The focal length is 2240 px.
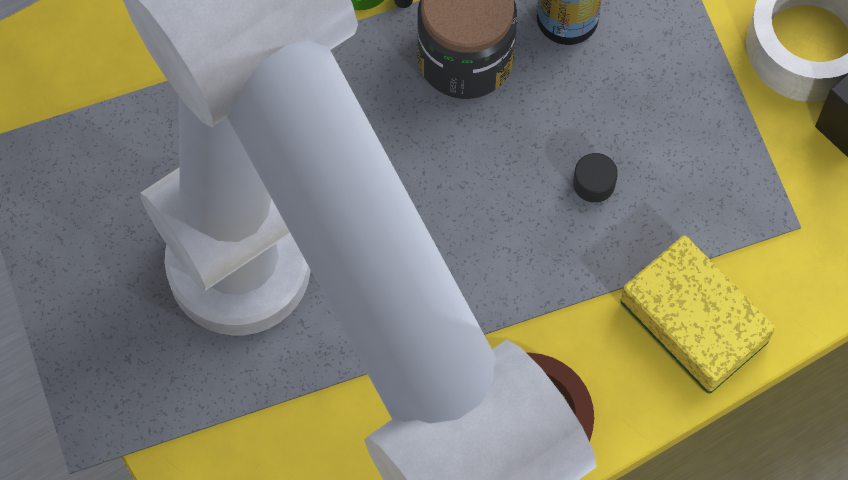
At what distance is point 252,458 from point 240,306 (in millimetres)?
121

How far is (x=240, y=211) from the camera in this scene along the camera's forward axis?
156.9 cm

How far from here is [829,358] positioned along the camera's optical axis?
105.90 inches

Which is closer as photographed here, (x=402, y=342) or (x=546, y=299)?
(x=402, y=342)

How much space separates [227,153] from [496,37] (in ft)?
1.465

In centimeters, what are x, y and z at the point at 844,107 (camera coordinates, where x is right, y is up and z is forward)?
(34.0, 10.7, 181.3)

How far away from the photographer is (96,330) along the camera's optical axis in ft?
5.966

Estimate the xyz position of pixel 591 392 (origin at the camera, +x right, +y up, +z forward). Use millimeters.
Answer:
(135, -123, 1803)

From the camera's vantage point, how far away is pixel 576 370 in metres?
1.809

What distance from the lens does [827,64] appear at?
1.850 m

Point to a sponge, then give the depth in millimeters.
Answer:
(696,314), 1783 millimeters

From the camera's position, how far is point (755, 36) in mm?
1865

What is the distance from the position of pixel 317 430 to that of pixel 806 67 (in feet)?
1.643

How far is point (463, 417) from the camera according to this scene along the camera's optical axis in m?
1.216

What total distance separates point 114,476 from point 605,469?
3.293 feet

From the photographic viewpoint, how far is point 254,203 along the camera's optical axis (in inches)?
61.69

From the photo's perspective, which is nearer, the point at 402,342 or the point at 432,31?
the point at 402,342
